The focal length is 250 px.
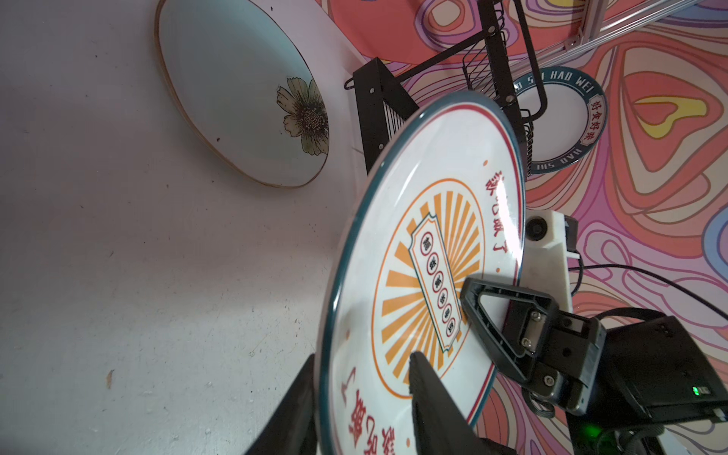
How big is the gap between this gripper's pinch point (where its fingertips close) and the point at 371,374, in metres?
0.01

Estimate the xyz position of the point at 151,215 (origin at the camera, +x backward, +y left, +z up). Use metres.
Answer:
(-0.187, 0.158, 0.006)

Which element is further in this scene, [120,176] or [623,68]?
[623,68]

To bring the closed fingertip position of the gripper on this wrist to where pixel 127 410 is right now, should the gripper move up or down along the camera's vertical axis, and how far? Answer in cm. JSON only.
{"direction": "down", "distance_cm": 5.8}

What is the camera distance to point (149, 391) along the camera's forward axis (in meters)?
0.17

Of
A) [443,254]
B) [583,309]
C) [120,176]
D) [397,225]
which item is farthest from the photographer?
[583,309]

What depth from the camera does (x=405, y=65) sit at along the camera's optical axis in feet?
2.12

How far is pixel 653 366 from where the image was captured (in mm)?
201

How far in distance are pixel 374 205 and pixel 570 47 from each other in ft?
2.79

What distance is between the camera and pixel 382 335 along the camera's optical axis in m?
0.11

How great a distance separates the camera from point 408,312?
127mm

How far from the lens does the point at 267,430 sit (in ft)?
0.20

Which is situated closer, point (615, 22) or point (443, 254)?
point (443, 254)

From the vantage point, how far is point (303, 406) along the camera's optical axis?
0.07 metres

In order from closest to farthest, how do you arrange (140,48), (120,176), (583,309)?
(120,176), (140,48), (583,309)

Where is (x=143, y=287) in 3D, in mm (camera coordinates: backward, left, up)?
(-176, 154, -41)

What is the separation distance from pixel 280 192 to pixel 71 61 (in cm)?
17.2

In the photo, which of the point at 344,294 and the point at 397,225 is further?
the point at 397,225

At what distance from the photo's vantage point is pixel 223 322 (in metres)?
0.21

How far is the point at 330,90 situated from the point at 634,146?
66.9 centimetres

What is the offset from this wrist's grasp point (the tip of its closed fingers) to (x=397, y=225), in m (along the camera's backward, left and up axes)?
(-0.008, -0.013, 0.050)

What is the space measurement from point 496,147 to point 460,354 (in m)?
0.13

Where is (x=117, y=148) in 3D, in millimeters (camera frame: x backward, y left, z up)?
(-178, 174, 50)

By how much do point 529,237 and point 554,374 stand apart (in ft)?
0.35

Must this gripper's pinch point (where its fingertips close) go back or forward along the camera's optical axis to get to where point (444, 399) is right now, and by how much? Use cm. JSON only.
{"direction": "back", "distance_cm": 2.5}

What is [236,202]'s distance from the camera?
245 mm

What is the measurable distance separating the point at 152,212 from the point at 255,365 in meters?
0.15
